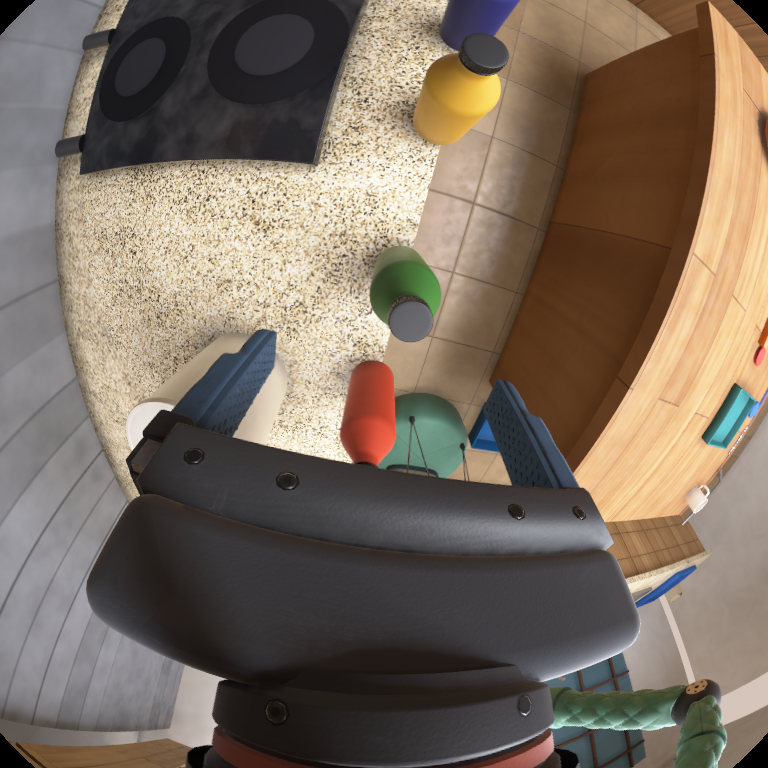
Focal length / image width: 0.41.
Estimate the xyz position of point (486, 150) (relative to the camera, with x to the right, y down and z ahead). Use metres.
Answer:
(0.422, -0.962, 0.990)

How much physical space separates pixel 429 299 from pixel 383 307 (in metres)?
0.041

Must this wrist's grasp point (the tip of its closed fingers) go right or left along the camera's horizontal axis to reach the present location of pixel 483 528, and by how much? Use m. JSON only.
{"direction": "right", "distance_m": 0.019}

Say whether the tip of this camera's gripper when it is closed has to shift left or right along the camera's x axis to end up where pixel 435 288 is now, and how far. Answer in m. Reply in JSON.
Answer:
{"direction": "right", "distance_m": 0.045}

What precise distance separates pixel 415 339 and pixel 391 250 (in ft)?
0.595

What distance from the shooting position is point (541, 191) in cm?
106.2

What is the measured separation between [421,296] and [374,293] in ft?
0.161

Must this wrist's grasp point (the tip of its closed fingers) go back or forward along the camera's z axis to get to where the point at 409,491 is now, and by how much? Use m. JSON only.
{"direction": "back", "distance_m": 0.090}

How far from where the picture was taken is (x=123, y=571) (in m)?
0.030

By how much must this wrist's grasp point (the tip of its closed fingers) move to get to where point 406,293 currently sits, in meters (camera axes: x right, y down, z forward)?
(0.017, -0.068, 0.094)

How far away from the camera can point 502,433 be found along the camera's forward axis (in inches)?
5.30

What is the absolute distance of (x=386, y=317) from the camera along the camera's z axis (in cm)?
27.6

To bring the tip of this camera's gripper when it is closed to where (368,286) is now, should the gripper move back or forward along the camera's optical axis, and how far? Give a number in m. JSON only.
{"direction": "forward", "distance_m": 0.277}

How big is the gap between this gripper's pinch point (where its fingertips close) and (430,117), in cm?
28.1

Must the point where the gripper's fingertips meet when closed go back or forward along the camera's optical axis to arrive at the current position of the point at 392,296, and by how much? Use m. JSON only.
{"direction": "forward", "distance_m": 0.102}

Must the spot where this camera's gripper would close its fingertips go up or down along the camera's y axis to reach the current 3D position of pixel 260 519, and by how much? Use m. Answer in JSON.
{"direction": "down", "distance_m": 0.029}

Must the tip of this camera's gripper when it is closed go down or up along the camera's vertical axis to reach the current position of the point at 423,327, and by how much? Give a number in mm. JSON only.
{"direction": "up", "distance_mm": 36}

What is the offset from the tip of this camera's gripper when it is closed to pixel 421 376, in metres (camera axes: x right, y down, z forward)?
(0.186, -0.032, 1.398)

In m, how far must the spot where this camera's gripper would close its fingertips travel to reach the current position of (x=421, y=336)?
0.091

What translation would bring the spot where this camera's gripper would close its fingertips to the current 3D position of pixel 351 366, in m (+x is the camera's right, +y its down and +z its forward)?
(-0.053, -0.022, 0.344)
